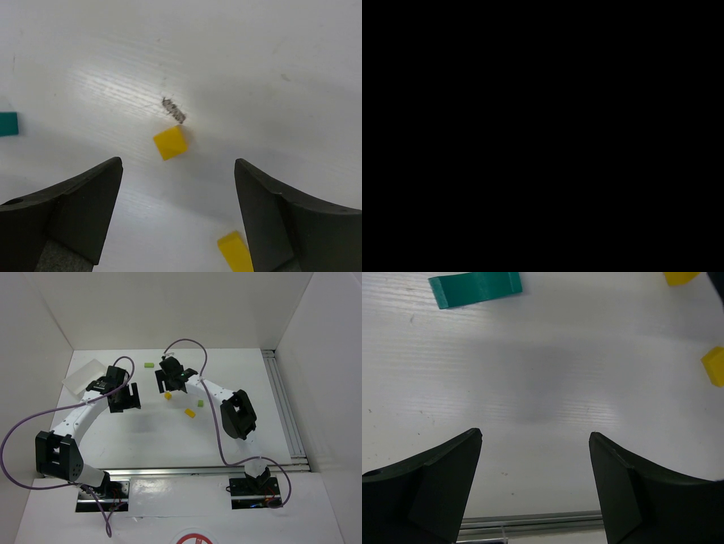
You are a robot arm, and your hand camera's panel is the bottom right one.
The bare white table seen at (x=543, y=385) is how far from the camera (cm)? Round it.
26 cm
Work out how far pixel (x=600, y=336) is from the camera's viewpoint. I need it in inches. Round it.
10 in
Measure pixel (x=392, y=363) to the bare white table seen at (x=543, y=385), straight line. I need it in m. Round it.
0.16 m
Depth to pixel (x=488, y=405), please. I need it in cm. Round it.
26 cm
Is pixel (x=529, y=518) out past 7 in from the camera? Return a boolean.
true
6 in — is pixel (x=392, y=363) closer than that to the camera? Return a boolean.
false
